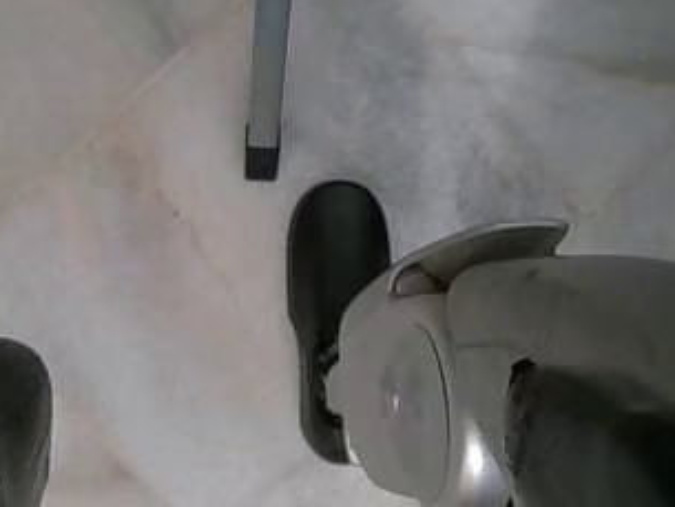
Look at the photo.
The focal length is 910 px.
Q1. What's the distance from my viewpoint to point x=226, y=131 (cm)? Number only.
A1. 62.7

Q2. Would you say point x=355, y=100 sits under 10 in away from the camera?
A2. No

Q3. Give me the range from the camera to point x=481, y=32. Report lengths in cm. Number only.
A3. 64.7

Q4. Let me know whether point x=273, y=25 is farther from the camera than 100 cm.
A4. No

